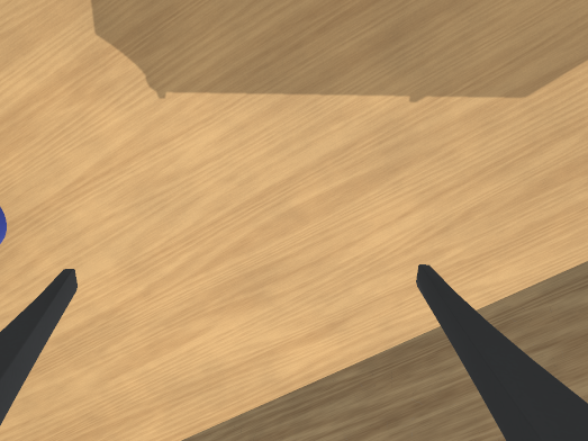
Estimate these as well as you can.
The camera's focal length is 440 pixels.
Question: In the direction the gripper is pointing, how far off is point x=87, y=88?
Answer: 124 mm

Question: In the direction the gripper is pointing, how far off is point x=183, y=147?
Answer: 122 mm

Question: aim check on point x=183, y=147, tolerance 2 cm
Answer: no

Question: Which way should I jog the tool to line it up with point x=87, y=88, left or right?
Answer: left

